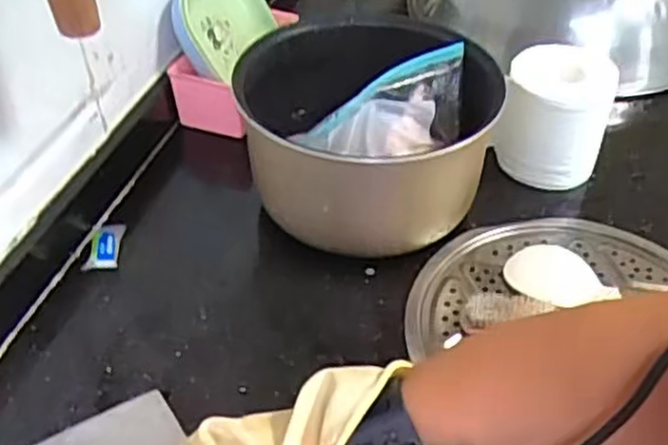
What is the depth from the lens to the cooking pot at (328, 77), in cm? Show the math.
Opposite edges: (232, 93), (504, 93)
True size parallel to the image plane ≈ 25.1 cm
Apparent size = 504 − 232 = 272 px
Focal length ≈ 740 px
Depth = focal length × true size / apparent size = 740 × 25.1 / 272 = 68.3 cm
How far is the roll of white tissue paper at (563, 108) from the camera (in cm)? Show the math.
Opposite edges: (555, 44), (555, 191)
True size parallel to the image plane ≈ 14.7 cm
Apparent size = 191 − 44 = 147 px
Depth = focal length × true size / apparent size = 740 × 14.7 / 147 = 74.0 cm
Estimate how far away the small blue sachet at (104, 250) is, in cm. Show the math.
Opposite edges: (109, 224), (99, 270)
True size parallel to the image plane ≈ 4.3 cm
Apparent size = √((109 − 99)² + (270 − 224)²) = 47 px
Depth = focal length × true size / apparent size = 740 × 4.3 / 47 = 67.7 cm
